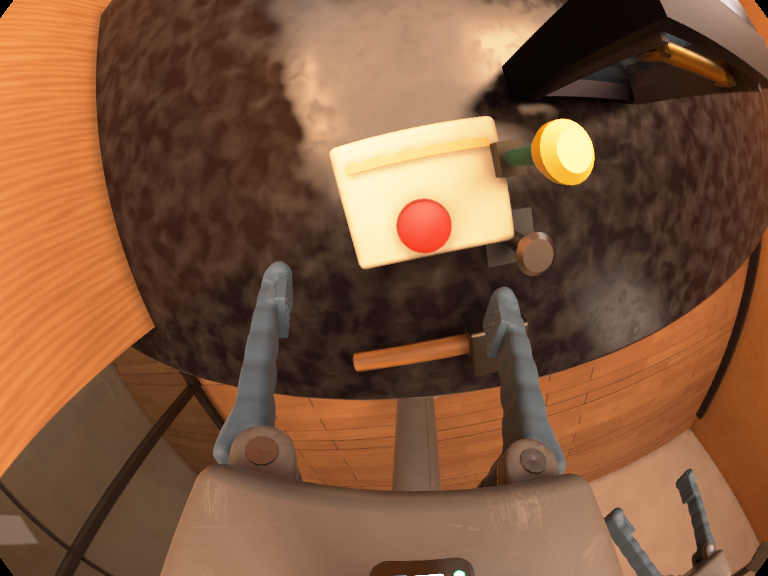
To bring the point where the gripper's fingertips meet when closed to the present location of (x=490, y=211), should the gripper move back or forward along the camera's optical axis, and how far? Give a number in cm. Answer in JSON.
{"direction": "forward", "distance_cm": 10.1}

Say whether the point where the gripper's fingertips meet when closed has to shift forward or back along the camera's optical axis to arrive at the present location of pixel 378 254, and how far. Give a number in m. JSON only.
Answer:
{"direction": "forward", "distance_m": 0.129}

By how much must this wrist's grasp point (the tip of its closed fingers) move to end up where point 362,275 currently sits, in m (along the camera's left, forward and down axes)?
(0.034, 0.203, -0.022)

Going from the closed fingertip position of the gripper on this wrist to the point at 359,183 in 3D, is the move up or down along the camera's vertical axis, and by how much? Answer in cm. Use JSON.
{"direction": "up", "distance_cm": 11.3}

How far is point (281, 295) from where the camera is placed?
0.136 metres

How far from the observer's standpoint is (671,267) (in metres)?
0.329

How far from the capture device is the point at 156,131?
0.308m

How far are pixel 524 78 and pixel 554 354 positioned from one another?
16.18 inches

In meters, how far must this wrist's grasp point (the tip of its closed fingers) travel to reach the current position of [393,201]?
0.142

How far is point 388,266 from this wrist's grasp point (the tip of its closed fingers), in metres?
0.199

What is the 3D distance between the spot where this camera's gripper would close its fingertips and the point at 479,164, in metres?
0.182

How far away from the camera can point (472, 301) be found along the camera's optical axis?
1.256 feet

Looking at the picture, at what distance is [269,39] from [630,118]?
533 millimetres

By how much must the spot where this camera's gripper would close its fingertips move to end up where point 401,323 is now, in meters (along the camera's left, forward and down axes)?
(-0.020, 0.227, 0.046)

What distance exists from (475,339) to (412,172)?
0.683 ft

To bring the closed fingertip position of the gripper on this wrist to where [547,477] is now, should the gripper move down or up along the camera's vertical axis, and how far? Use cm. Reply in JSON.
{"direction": "down", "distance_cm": 4.4}

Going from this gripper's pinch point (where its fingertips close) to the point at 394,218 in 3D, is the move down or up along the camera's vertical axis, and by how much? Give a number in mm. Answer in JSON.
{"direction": "up", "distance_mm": 78}

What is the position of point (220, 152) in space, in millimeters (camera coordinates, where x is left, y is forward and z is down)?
(232, 323, -193)

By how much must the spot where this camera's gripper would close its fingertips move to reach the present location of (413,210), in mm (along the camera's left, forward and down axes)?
(-24, 95, -82)

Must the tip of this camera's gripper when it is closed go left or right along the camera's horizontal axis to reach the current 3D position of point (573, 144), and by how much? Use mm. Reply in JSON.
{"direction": "right", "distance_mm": 110}
